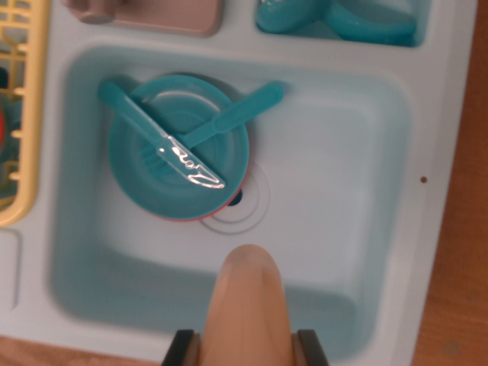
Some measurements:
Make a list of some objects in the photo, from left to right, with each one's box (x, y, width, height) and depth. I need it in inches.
yellow plastic basket: [0, 0, 50, 226]; 10.5 in
teal toy knife: [98, 82, 127, 107]; 12.5 in
teal toy plate: [108, 75, 141, 145]; 12.6 in

